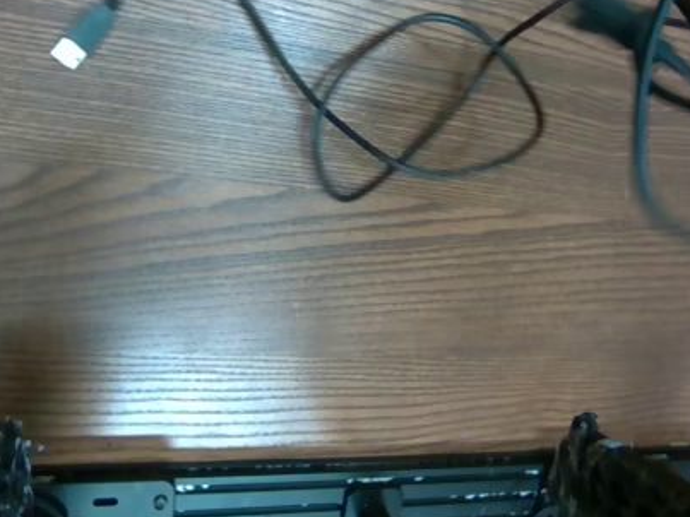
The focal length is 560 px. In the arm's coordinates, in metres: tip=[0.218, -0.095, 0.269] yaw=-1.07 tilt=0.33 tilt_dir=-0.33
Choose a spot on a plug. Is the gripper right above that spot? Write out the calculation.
Plug: pixel (77, 47)
Spot straight below the gripper: (188, 208)
Offset right in the picture ≈ -0.061 m
Offset up in the picture ≈ 0.096 m
Picture right, in the arm's axes = (cos(yaw), sin(yaw)) = (cos(-1.07), sin(-1.07)) = (0.480, -0.877)
Picture up, in the arm's axes = (-sin(yaw), cos(yaw)) = (0.877, 0.480)
Move = offset right × picture right + offset up × picture up = -0.061 × (0.480, -0.877) + 0.096 × (0.877, 0.480) = (0.055, 0.100) m
Goal = tip + move = (0.218, -0.095) + (0.055, 0.100) = (0.273, 0.005) m
Length of the move = √(0.055² + 0.100²) = 0.114 m
Lined up (within 0.02 m)? 0.114 ≥ 0.02, so no
